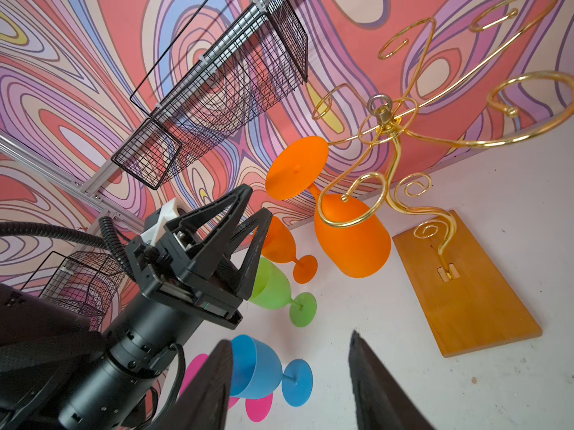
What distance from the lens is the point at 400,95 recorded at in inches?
19.23

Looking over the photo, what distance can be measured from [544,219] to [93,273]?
3.447 feet

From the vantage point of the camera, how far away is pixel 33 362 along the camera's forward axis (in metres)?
0.14

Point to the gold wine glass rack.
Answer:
(388, 123)

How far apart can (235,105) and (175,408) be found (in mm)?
568

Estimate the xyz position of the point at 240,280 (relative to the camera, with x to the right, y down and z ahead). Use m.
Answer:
(-0.041, 0.054, 0.211)

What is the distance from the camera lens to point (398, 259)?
0.49 m

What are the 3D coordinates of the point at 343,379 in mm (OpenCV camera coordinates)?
(100, 276, 432)

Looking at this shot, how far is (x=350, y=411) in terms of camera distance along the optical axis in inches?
15.74

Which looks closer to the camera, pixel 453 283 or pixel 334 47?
pixel 453 283

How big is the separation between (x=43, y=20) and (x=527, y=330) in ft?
3.09

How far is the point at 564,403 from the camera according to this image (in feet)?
0.91

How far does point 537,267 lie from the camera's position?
355 mm

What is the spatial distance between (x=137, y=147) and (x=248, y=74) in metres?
0.35

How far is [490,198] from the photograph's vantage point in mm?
446

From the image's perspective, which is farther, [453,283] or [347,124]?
[347,124]

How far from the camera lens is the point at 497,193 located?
44.4cm

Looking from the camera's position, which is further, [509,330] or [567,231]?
[567,231]

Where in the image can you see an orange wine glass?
[354, 238]
